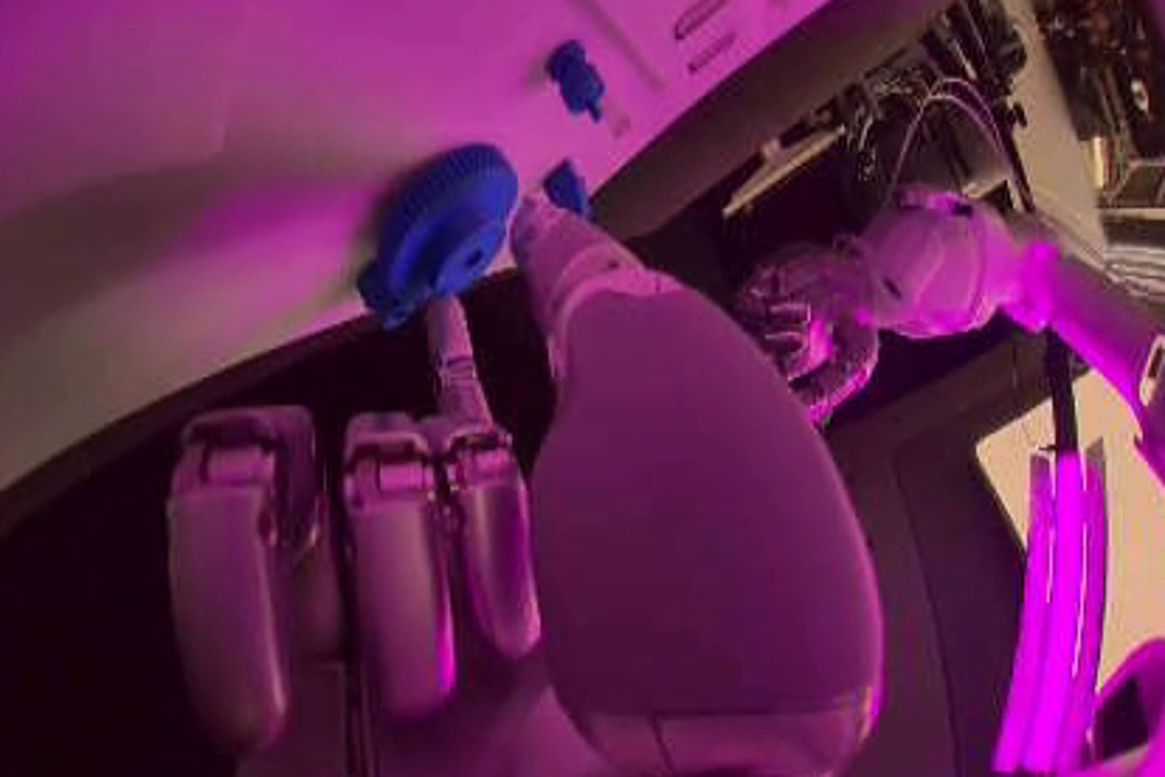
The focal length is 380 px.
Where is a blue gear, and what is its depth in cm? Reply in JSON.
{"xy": [448, 223], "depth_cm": 13.1}
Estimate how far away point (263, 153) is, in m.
0.067
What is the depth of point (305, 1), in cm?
4.6
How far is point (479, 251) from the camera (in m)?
0.146
